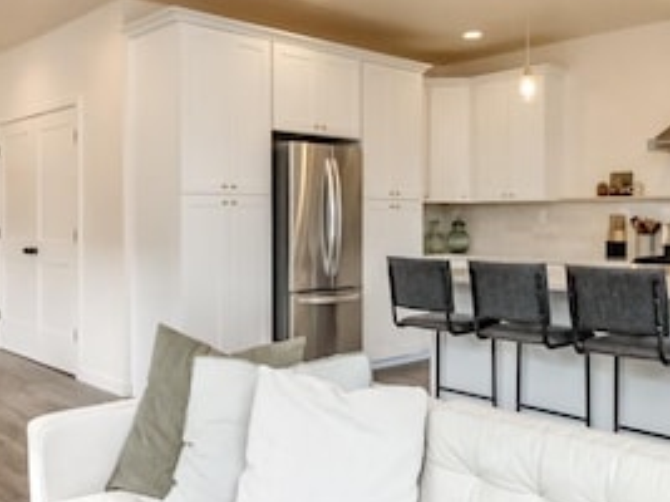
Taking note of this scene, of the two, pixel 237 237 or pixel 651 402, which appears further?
pixel 237 237

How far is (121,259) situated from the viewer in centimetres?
535

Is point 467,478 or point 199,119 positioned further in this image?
point 199,119

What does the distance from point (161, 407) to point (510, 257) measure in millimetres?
5035

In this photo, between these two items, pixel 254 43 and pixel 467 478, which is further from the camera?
pixel 254 43

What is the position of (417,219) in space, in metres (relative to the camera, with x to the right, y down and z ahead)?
(0.71, -0.27, 6.46)

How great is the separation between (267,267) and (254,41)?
5.08 ft

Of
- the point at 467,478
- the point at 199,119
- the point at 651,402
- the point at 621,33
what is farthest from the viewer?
the point at 621,33

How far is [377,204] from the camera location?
6.11 m

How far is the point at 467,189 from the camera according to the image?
22.3 feet

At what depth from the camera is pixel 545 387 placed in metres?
3.93

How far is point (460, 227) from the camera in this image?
7302mm

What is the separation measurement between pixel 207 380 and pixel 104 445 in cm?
46

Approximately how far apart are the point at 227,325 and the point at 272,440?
3.25m

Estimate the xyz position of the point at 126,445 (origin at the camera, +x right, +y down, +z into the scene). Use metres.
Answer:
(-0.62, 0.58, 2.28)

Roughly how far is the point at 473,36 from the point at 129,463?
515cm

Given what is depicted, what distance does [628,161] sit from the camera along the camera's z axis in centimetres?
609

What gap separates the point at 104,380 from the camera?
547 centimetres

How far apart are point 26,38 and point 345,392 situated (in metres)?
5.72

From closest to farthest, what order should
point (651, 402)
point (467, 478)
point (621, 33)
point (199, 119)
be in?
point (467, 478), point (651, 402), point (199, 119), point (621, 33)

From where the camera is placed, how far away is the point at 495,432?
67.3 inches

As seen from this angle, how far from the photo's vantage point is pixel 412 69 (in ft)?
20.7

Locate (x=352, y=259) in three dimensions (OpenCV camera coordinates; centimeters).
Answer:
(13, 6, 560)
